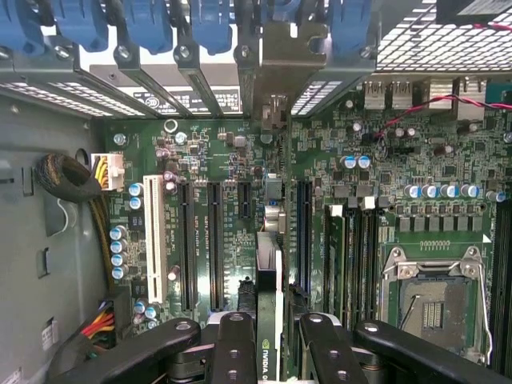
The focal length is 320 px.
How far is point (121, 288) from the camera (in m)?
0.22
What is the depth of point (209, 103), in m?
0.17
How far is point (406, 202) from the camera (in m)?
0.22
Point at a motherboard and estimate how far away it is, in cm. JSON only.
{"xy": [378, 208], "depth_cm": 20.6}
